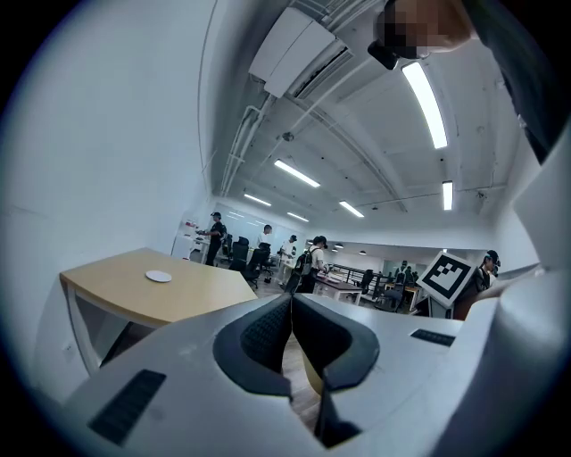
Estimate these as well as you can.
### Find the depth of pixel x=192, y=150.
127.6 cm

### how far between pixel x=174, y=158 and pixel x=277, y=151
277.5 cm

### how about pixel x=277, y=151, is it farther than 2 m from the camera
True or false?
true

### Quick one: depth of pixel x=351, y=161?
276.8 cm

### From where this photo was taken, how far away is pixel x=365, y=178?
317.5 cm

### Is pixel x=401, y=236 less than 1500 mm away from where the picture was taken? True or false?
false

